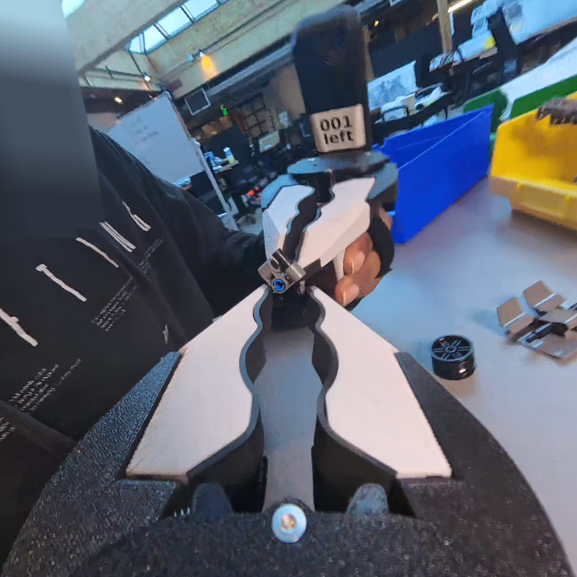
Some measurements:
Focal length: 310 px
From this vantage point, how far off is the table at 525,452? 16.5 centimeters
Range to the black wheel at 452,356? 22.5 centimeters
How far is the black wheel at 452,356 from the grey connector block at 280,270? 16.0 centimeters
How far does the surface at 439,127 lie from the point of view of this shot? 60.9 centimeters
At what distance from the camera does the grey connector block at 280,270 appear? 14.3 centimeters
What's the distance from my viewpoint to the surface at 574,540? 12.7 centimeters
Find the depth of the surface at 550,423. 17.4 centimeters
